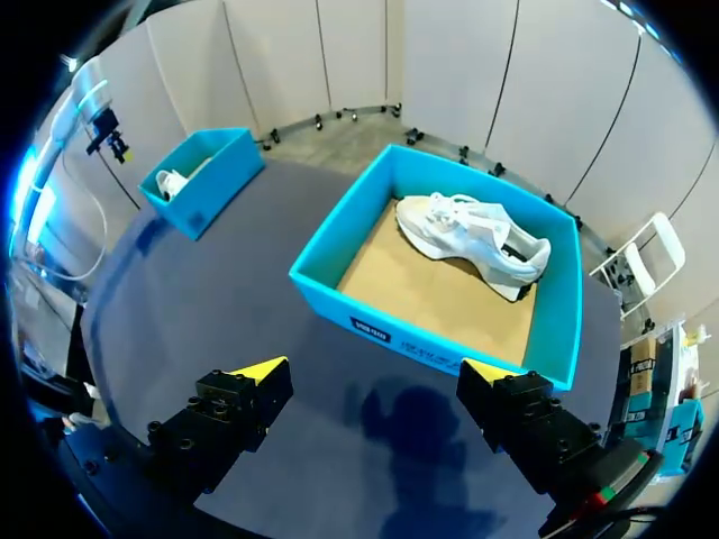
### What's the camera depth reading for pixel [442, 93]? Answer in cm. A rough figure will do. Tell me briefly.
About 143 centimetres from the camera.

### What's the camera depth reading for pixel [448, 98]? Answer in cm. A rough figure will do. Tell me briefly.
About 143 centimetres from the camera.

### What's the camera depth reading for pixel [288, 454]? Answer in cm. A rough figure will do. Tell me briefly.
About 28 centimetres from the camera.

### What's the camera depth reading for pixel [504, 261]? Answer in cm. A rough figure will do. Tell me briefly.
About 32 centimetres from the camera.

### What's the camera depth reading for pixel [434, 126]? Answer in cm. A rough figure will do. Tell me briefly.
About 175 centimetres from the camera.

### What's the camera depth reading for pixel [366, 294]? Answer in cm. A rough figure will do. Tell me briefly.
About 40 centimetres from the camera.

